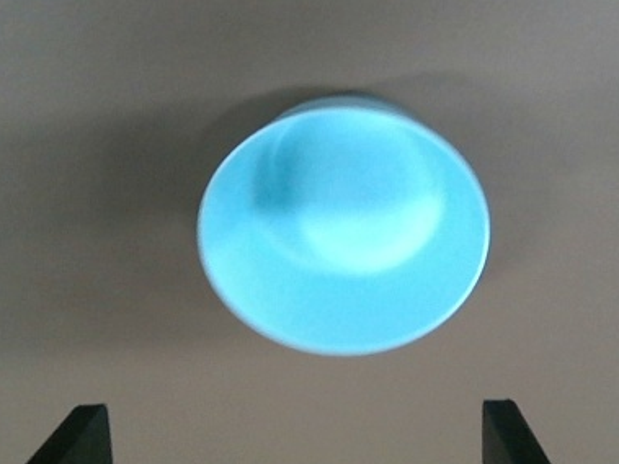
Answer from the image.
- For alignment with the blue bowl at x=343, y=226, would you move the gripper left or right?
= right
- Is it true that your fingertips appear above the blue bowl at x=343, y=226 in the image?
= no
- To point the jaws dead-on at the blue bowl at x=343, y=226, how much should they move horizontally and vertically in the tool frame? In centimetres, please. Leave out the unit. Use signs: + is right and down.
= [1.4, -2.3]
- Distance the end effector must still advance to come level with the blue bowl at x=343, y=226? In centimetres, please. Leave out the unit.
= 14.3
